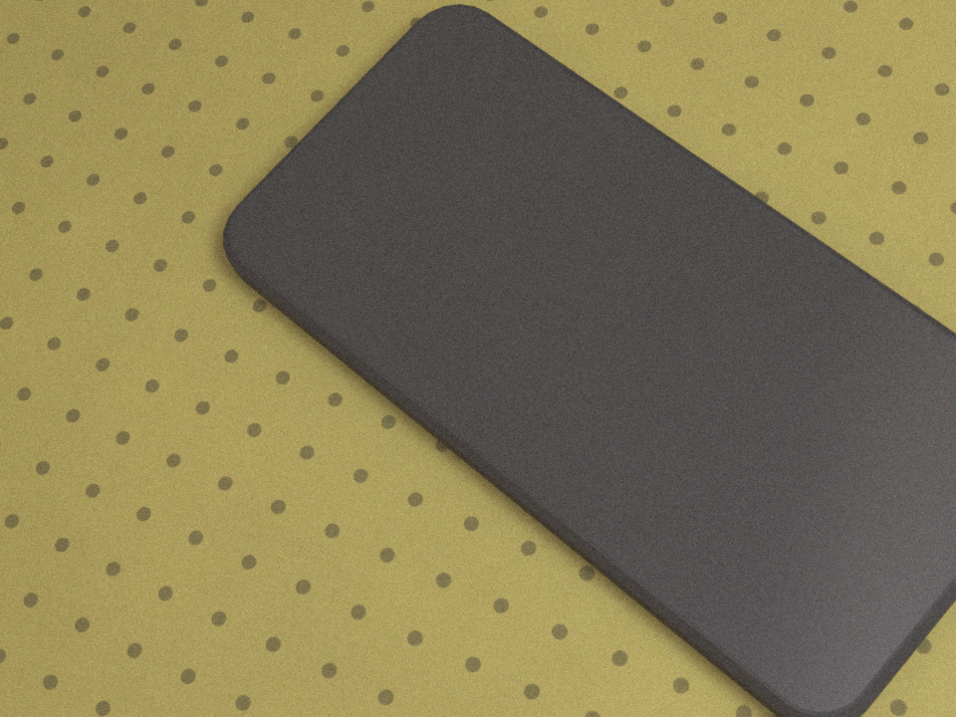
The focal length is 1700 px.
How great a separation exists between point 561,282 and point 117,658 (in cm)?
10.2

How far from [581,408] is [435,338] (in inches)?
1.16

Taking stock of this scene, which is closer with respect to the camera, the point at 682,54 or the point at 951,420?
the point at 951,420

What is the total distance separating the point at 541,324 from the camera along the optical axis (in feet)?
0.984

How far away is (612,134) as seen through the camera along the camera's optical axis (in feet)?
1.025

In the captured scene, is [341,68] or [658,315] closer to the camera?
[658,315]

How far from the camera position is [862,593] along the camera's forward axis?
274 millimetres

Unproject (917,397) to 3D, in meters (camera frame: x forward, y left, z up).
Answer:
(0.285, -0.074, -0.007)

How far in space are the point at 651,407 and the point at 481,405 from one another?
29 mm

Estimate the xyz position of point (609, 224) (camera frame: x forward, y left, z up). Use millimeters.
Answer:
(305, -24, 24)

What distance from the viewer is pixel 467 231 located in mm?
309

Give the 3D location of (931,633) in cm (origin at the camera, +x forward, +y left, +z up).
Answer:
(27.8, -7.4, -4.5)

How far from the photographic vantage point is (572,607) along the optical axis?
11.34 inches

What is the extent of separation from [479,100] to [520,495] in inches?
3.07

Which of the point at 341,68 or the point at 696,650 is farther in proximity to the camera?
the point at 341,68

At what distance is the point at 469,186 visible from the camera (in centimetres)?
31.2

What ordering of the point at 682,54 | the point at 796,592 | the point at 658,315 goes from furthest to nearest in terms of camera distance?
the point at 682,54 → the point at 658,315 → the point at 796,592

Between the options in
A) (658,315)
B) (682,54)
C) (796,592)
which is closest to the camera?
(796,592)

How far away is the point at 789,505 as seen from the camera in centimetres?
28.1

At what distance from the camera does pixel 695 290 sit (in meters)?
0.298

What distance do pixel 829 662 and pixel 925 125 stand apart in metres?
0.104

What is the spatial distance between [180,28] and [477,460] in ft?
0.380

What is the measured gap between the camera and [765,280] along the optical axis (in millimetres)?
297
